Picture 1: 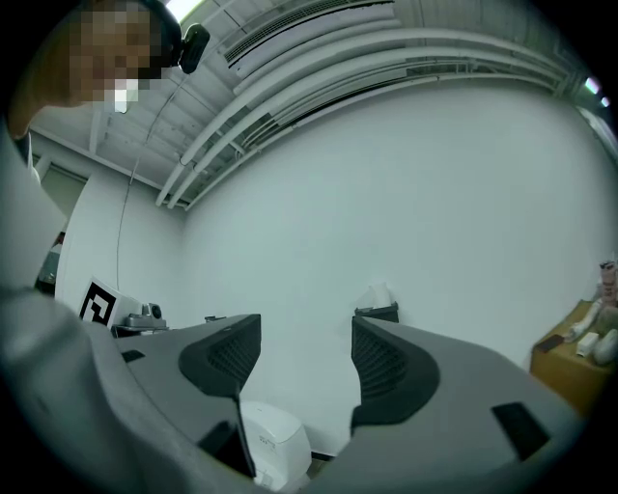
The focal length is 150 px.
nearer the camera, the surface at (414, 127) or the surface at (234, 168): surface at (414, 127)
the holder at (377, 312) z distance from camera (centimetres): 51.4
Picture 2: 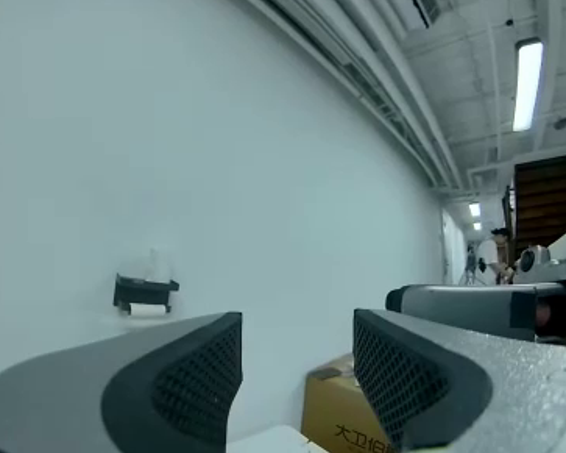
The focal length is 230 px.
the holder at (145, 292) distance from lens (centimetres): 70.2
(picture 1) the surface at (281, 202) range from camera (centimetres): 103.3
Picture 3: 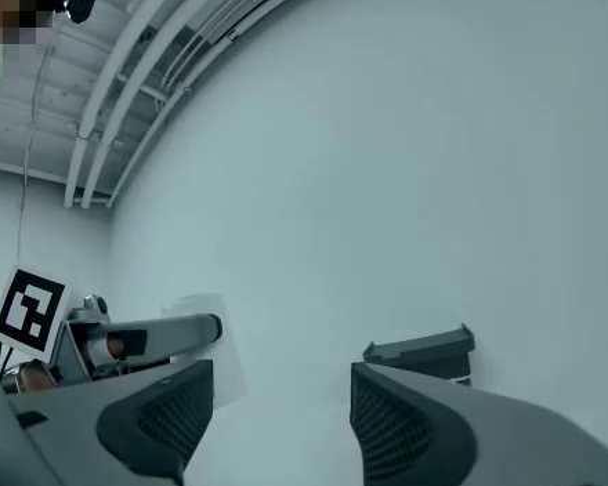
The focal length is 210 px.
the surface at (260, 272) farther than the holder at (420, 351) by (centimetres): 30.2
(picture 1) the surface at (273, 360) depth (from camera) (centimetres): 74.1
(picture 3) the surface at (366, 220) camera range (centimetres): 45.5
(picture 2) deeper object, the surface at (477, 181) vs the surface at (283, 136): surface at (477, 181)
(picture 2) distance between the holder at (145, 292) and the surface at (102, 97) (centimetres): 65.8
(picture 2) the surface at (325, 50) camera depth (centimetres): 145.4
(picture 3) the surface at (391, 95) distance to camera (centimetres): 47.1
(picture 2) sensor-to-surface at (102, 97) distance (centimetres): 61.9
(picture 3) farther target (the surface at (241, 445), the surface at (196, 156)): surface at (196, 156)
